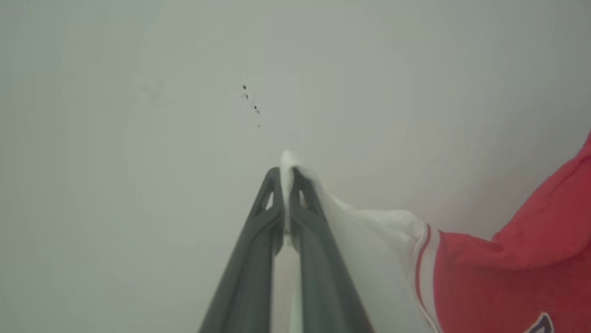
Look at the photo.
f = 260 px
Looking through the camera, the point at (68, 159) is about 334mm away.
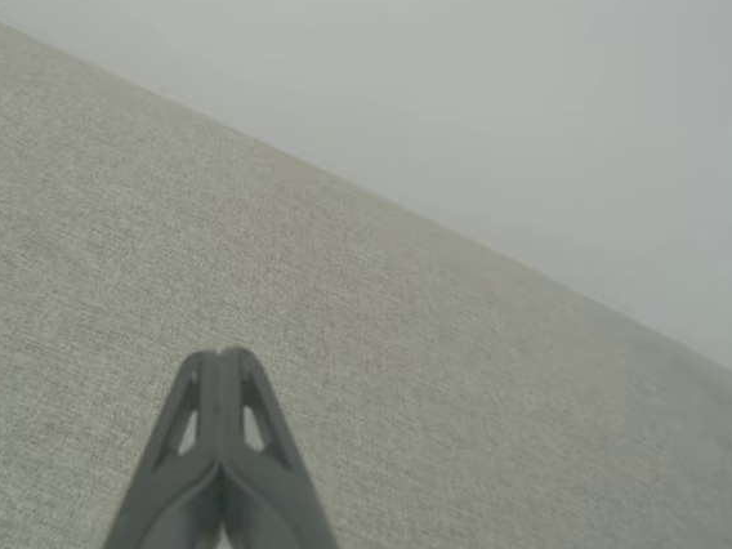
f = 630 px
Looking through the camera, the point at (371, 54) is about 609mm away.
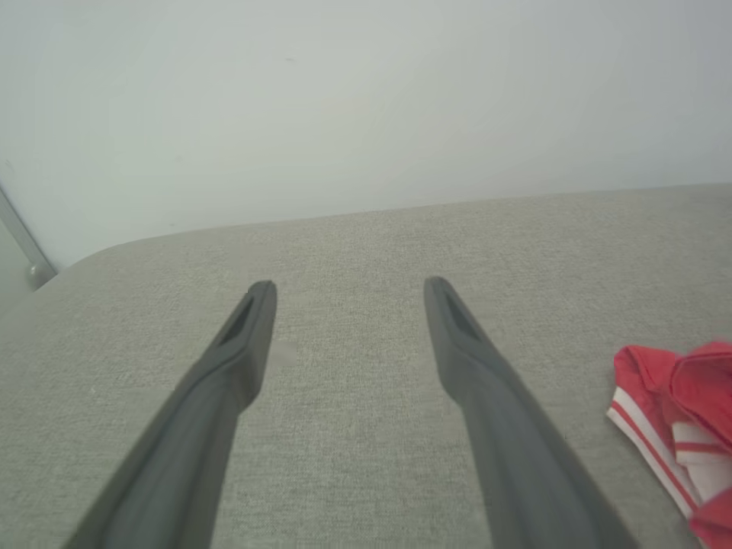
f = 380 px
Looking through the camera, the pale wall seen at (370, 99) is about 529mm away.
